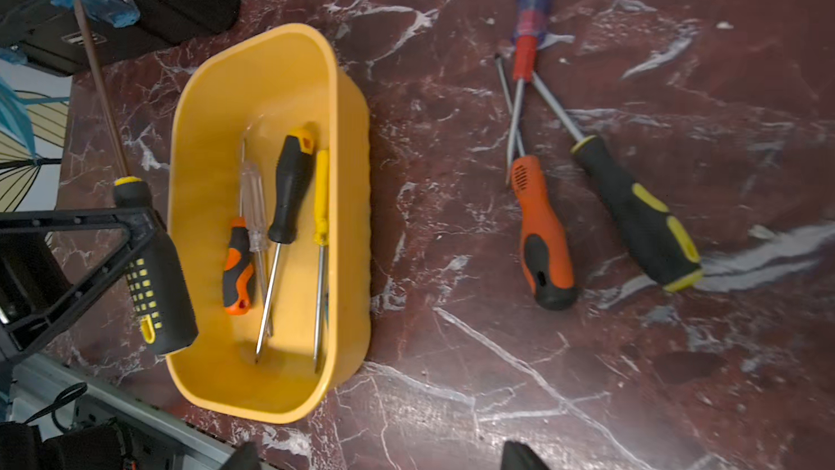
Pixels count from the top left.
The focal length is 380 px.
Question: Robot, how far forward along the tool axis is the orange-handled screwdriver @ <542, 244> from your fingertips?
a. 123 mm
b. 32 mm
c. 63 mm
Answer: a.

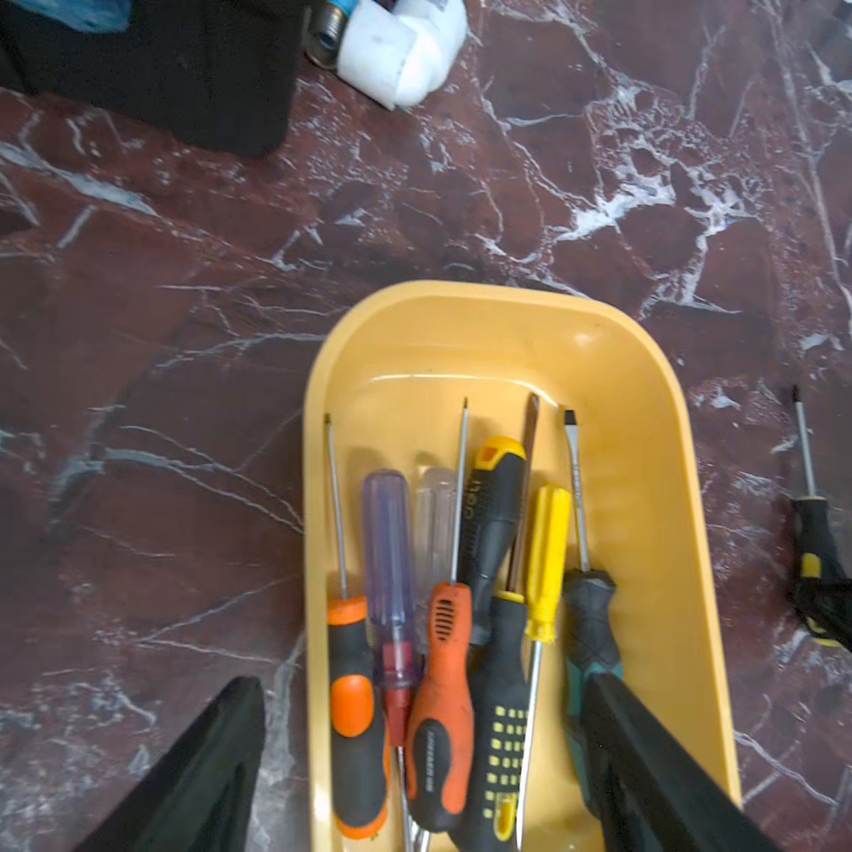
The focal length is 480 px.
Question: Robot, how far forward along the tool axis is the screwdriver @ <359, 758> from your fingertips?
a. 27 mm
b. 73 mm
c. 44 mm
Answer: c.

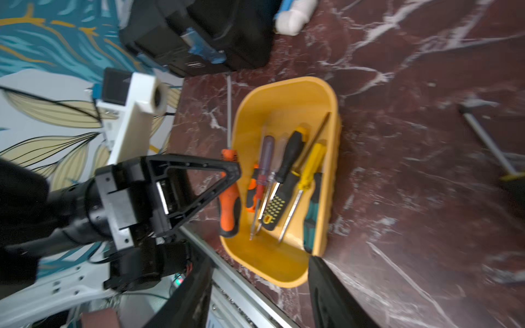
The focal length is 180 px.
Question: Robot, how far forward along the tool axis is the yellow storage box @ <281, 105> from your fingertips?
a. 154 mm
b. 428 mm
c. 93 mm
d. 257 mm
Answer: d.

